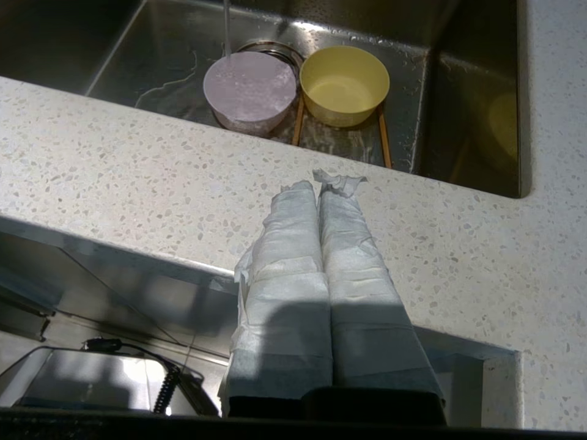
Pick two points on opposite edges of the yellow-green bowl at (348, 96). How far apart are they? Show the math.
Real size ≈ 11.8 cm
Edges: (338, 45), (354, 126)
Size in pixels = √((354 − 338)² + (126 − 45)²) = 83 px
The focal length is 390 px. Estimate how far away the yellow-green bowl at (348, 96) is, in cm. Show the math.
Depth = focal length × real size ÷ size in pixels = 390 × 11.8 ÷ 83 = 55.4 cm
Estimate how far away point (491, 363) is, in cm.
22.1
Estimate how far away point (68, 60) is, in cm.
52.4
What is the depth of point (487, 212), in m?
0.24
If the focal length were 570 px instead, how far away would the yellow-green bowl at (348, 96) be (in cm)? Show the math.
Depth = focal length × real size ÷ size in pixels = 570 × 11.8 ÷ 83 = 81.0 cm
